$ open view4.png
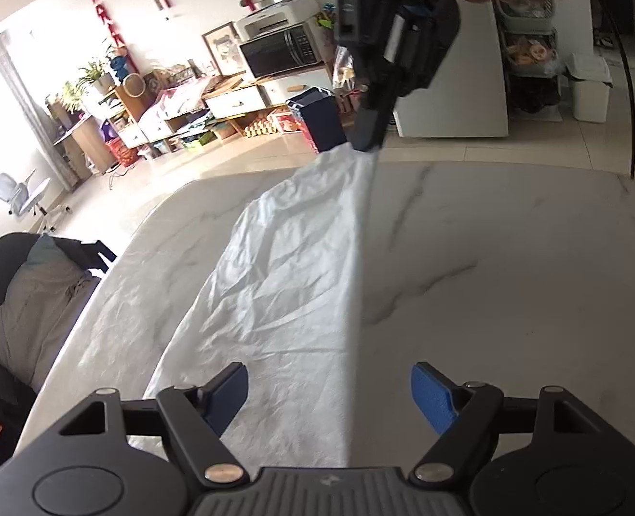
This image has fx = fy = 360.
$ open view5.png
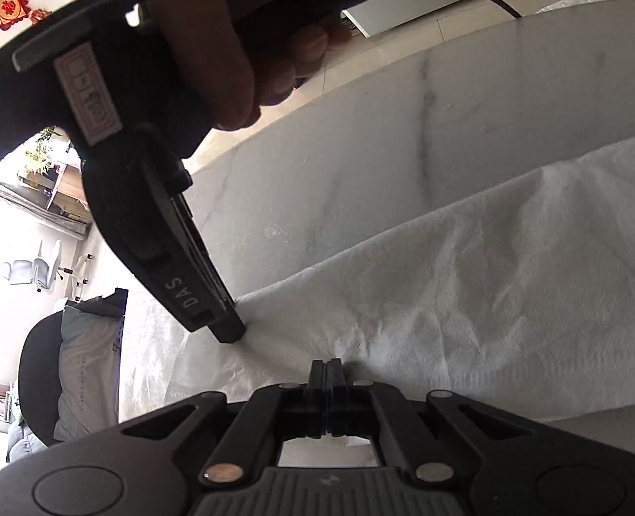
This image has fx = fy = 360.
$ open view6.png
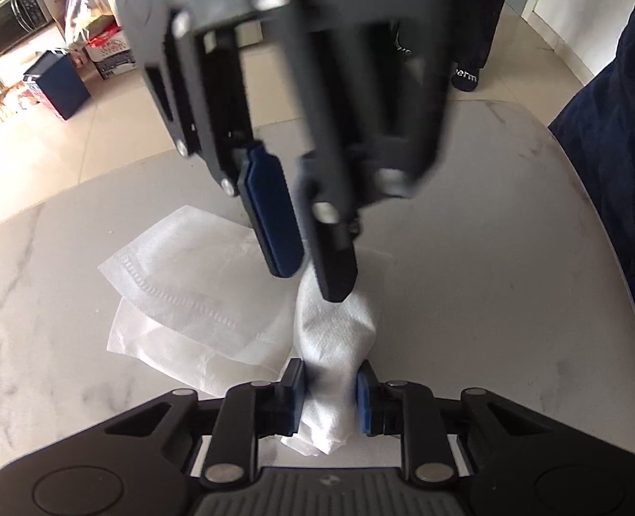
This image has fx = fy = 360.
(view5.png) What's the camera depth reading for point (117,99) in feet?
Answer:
~0.3 ft
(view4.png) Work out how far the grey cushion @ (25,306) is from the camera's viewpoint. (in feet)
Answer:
~2.4 ft
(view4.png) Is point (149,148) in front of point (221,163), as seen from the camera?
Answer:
no
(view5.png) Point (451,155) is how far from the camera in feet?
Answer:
~0.6 ft
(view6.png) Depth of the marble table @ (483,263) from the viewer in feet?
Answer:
~0.6 ft
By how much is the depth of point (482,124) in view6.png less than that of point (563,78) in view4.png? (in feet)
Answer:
4.1 ft
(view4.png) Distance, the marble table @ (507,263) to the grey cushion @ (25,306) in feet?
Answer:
~3.4 ft
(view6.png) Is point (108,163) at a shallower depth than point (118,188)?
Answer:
no
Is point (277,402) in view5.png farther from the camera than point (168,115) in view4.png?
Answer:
no
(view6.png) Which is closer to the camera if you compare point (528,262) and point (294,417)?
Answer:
point (294,417)
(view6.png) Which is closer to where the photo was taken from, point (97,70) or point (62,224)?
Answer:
point (62,224)
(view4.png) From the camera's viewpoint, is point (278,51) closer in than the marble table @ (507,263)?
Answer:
no
